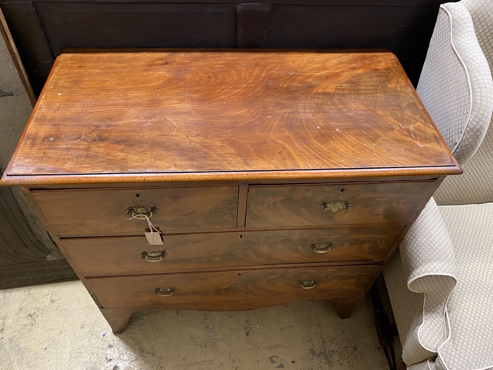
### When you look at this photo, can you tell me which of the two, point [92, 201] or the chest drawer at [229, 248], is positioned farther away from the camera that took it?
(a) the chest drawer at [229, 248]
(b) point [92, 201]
a

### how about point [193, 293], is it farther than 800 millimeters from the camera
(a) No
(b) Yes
b

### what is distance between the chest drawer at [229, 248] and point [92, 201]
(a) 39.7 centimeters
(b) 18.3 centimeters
a

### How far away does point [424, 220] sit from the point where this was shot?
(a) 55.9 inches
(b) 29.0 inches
a

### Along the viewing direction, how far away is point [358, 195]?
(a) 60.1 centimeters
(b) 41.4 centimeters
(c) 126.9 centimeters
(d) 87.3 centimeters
c

